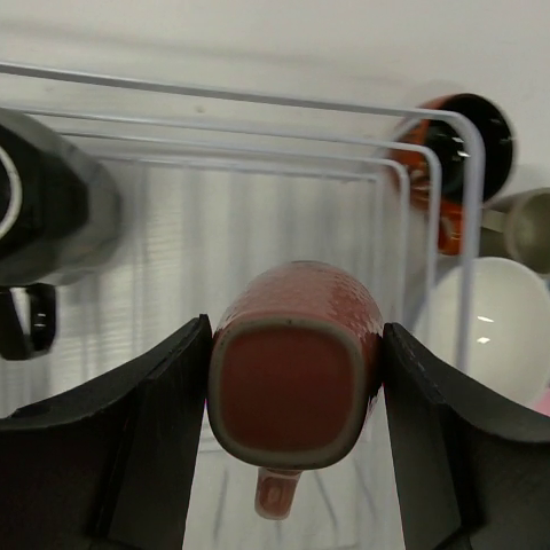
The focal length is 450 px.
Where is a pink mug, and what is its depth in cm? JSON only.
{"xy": [293, 377], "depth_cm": 12.1}
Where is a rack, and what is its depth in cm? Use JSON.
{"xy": [222, 209], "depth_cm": 31.1}
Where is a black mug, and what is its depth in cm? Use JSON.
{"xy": [37, 211], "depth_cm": 16.6}
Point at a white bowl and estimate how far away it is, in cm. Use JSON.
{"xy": [516, 331], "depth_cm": 33.4}
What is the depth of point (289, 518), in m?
0.341
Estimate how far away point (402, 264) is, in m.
0.346
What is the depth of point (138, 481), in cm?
8.3
